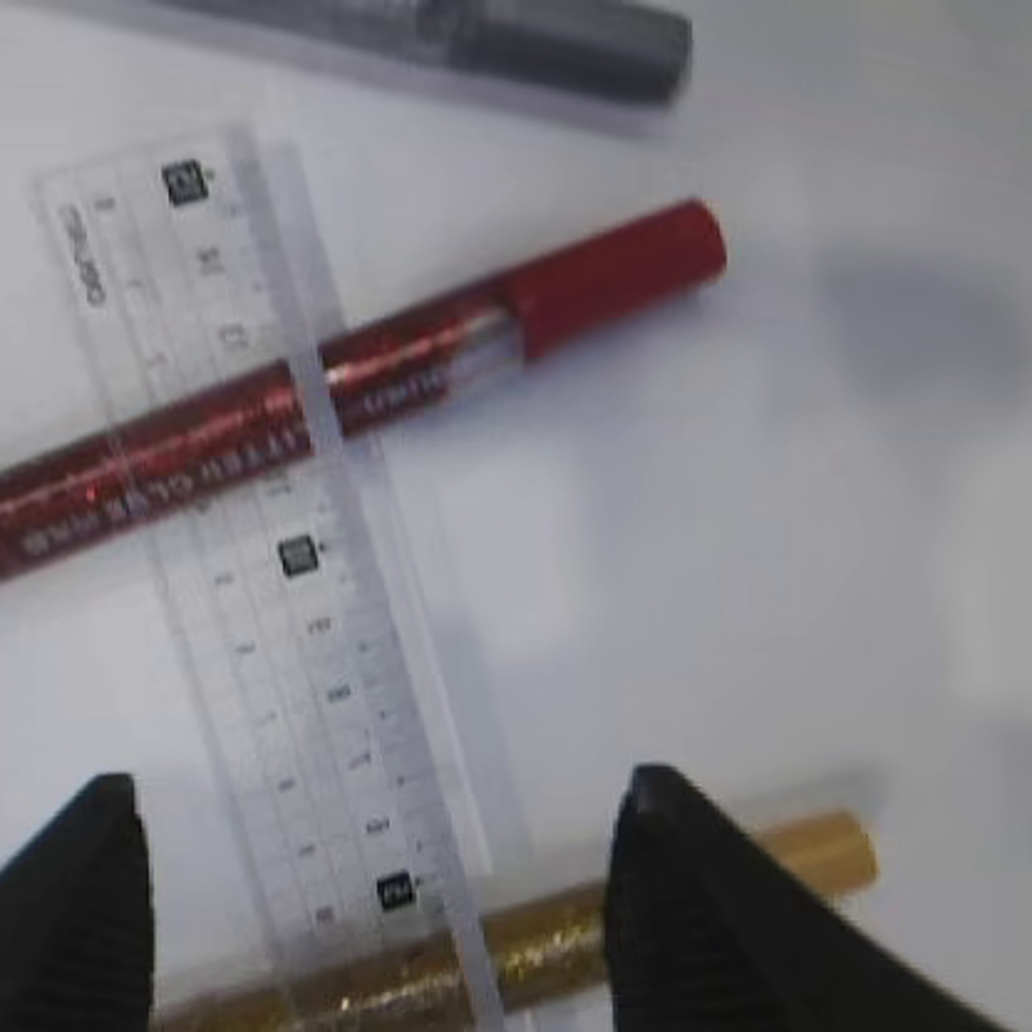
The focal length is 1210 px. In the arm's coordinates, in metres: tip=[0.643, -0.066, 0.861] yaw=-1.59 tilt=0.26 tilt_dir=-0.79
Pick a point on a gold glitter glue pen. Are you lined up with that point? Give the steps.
Gold glitter glue pen: at (435, 981)
Going straight down, the gripper lands at: (291, 616)
Gap right in the picture ≈ 0.019 m
Gap up in the picture ≈ -0.055 m
Picture right, in the arm's axes = (cos(yaw), sin(yaw)) = (cos(-1.59), sin(-1.59)) = (-0.019, -1.000)
Picture up, in the arm's axes = (-sin(yaw), cos(yaw)) = (1.000, -0.019)
Move = gap right × picture right + gap up × picture up = 0.019 × (-0.019, -1.000) + (-0.055) × (1.000, -0.019) = (-0.055, -0.018) m
Goal = tip + move = (0.643, -0.066) + (-0.055, -0.018) = (0.588, -0.084) m
Length of the move = √((-0.055)² + (-0.018)²) = 0.058 m
Lined up (within 0.02 m)? 0.058 ≥ 0.02, so no
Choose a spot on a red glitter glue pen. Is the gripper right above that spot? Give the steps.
Red glitter glue pen: at (289, 410)
Going straight down, the gripper lands at: (291, 616)
Gap right in the picture ≈ -0.001 m
Gap up in the picture ≈ 0.032 m
Picture right, in the arm's axes = (cos(yaw), sin(yaw)) = (cos(-1.59), sin(-1.59)) = (-0.019, -1.000)
Picture up, in the arm's axes = (-sin(yaw), cos(yaw)) = (1.000, -0.019)
Move = gap right × picture right + gap up × picture up = -0.001 × (-0.019, -1.000) + 0.032 × (1.000, -0.019) = (0.032, 0.000) m
Goal = tip + move = (0.643, -0.066) + (0.032, 0.000) = (0.675, -0.066) m
Length of the move = √(0.032² + 0.000²) = 0.032 m
Lined up (within 0.02 m)? 0.032 ≥ 0.02, so no
